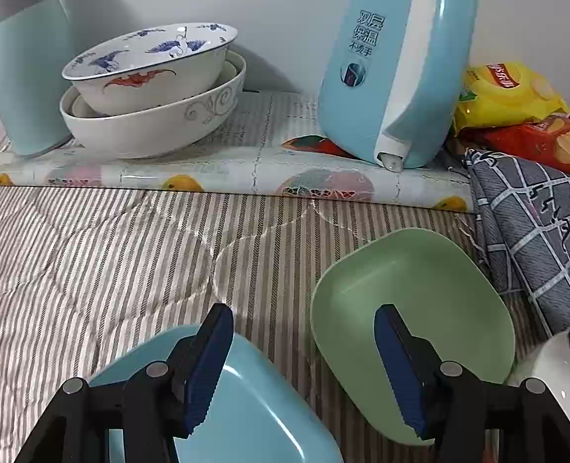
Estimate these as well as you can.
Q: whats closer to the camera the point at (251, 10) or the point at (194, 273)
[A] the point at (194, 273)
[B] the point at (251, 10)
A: [A] the point at (194, 273)
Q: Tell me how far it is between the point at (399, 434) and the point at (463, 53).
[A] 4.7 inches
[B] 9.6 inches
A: [B] 9.6 inches
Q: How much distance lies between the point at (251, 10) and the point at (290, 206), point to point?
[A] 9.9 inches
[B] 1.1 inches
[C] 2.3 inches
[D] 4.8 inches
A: [A] 9.9 inches
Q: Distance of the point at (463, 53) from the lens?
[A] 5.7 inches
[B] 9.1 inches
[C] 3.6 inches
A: [A] 5.7 inches
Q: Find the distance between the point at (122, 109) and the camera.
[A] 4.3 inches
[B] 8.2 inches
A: [B] 8.2 inches
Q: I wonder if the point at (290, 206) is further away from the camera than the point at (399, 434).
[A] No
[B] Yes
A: [B] Yes
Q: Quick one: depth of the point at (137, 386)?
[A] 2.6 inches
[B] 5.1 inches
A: [A] 2.6 inches
